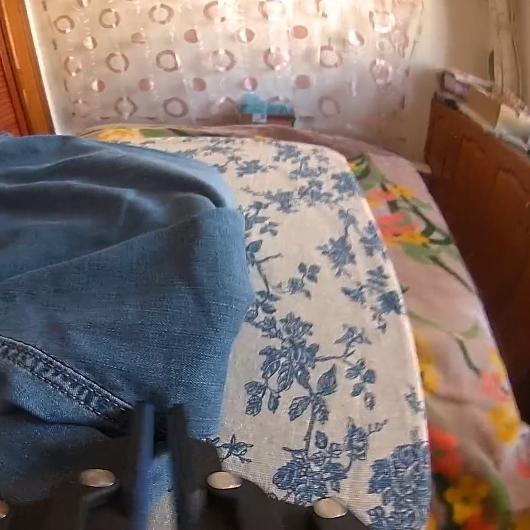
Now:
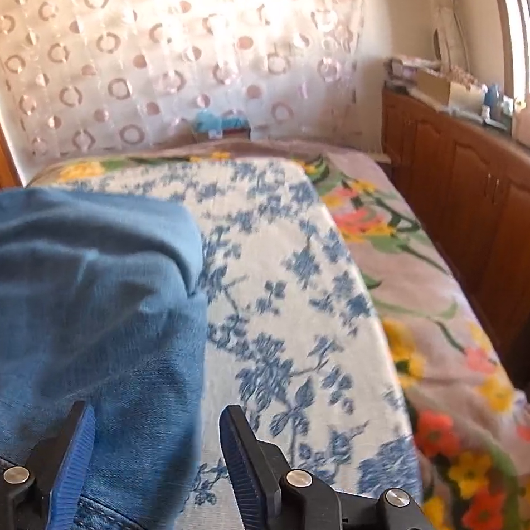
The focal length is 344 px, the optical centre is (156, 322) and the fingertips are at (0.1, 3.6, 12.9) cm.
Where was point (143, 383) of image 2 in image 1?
[170, 340]
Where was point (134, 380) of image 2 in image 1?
[160, 335]
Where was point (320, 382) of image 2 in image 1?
[344, 372]
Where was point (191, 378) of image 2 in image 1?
[220, 343]
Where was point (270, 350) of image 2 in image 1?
[297, 331]
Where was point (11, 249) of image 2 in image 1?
[44, 184]
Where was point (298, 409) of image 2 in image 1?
[320, 395]
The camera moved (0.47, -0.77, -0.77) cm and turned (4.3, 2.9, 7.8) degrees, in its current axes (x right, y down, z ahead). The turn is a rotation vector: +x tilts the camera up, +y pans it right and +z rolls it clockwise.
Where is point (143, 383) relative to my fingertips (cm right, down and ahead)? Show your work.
Same point in image 1: (170, 340)
Lens distortion: small
Corrected for the turn = (170, 340) rotated by (-4.3, -2.9, -7.8) degrees = (157, 365)
Parallax in y = 365 − 383 = -18 px
Pixels from centre = 365 − 322 = 43 px
Depth = (focal length × move down − pixels from centre × move ahead) ÷ parallax = (344 × (-0.77) − 43 × (-0.77)) ÷ (-18) = (-264.88 − (-33.11)) ÷ (-18) = -231.77 ÷ (-18) = 12.9 cm
Right of the camera = (x − centre x) × depth ÷ focal length = (143 − 156) × 12.9 ÷ 344 = -0.5 cm
Down from the camera = (y − centre y) × depth ÷ focal length = (383 − 322) × 12.9 ÷ 344 = 2.3 cm
Offset = (right, down, depth) − fingertips = (-0.5, 2.3, 12.9) − (0.1, 3.6, 12.9) = (-0.6, -1.3, 0.0) cm
Between the fingers? maybe
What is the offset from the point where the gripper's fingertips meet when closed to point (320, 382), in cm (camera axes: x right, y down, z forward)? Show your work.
Same point in image 1: (344, 372)
Lens distortion: too large to triangulate
Depth ≈ 17.0 cm
Right of the camera ≈ 9.0 cm
Down from the camera ≈ 3.3 cm
Offset = (right, down, depth) − fingertips = (9.0, 3.3, 17.0) − (0.1, 3.6, 12.9) = (8.9, -0.3, 4.1) cm
Between the fingers? no
